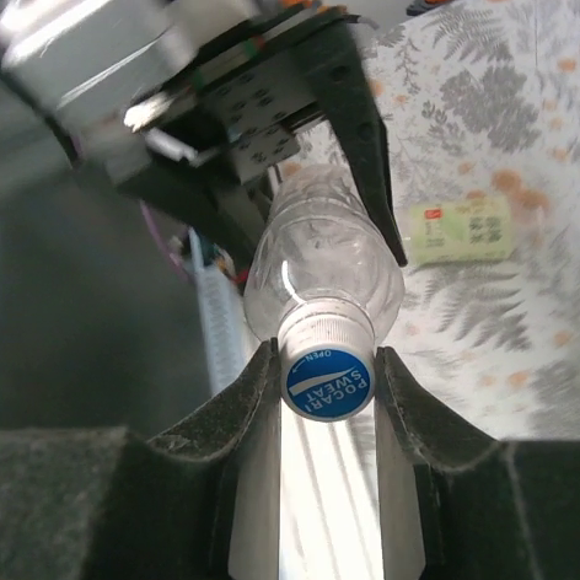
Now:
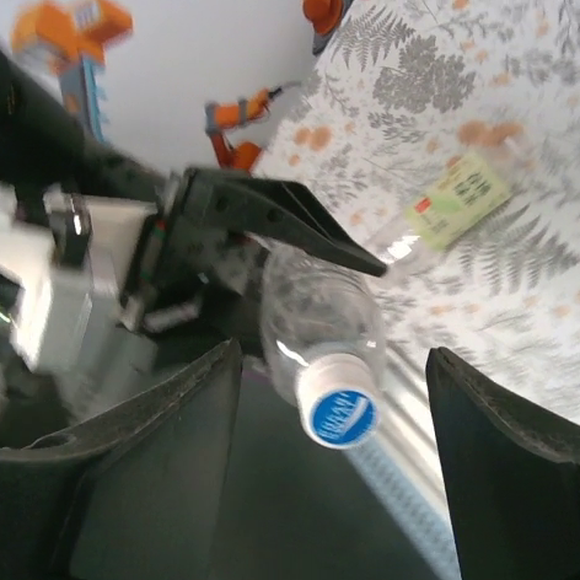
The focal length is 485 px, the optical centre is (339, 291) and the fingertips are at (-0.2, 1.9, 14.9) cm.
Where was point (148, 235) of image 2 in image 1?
[233, 41]
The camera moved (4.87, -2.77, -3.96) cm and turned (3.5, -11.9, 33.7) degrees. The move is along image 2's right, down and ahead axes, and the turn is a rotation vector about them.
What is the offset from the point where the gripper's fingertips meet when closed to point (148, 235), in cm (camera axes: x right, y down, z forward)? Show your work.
Match in image 1: (233, 41)
Lens distortion: small
Corrected for the turn = (233, 41) rotated by (-3.5, 11.9, -33.7) degrees = (228, 152)
Parallax in y = 152 − 235 = -83 px
Pixels from centre = 152 − 291 = -139 px
Depth = (focal length × move down − pixels from centre × move ahead) ÷ parallax = (485 × (-2.77) − (-139) × (-3.96)) ÷ (-83) = (-1343.45 − 550.44) ÷ (-83) = -1893.89 ÷ (-83) = 22.8 cm
Right of the camera = (x − centre x) × depth ÷ focal length = (148 − 339) × 22.8 ÷ 485 = -9.0 cm
Down from the camera = (y − centre y) × depth ÷ focal length = (235 − 291) × 22.8 ÷ 485 = -2.6 cm
Offset = (right, down, depth) − fingertips = (-9.0, -2.6, 22.8) − (-0.2, 1.9, 14.9) = (-8.8, -4.5, 7.9) cm
If I closed now, would that point be between the fingertips? no
